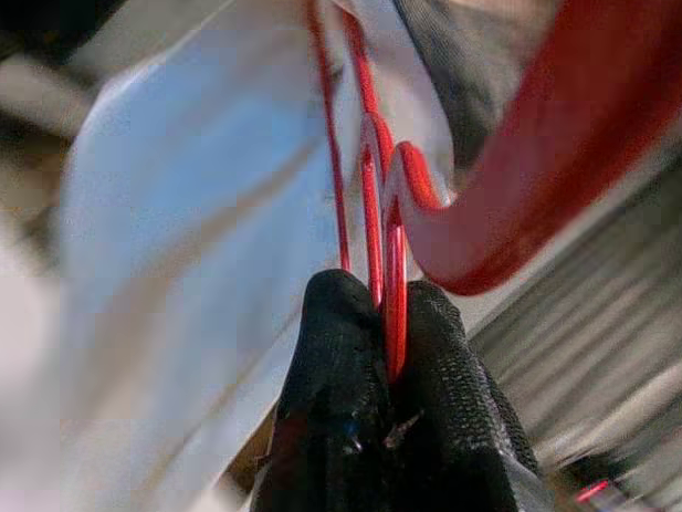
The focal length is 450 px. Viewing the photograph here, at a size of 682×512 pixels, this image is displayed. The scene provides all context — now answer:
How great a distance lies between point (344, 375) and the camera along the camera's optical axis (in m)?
0.062

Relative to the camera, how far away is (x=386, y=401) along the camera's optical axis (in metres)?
0.064

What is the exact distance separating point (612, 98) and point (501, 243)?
18 mm

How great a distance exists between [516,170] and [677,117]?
1.5 centimetres

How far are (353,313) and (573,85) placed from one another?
4.5 centimetres

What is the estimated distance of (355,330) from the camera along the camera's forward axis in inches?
2.74

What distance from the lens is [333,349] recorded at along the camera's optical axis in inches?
2.58

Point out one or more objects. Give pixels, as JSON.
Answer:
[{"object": "red hanger", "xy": [475, 183]}]

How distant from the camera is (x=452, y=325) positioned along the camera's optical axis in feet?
0.237

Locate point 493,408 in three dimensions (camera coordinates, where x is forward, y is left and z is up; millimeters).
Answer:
(61, -21, -21)

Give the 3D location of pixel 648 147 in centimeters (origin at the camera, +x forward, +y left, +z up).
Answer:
(4.3, -3.0, 1.1)

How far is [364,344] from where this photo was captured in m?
0.068

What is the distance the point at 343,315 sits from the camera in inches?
2.85

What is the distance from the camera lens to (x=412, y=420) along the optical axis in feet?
0.202
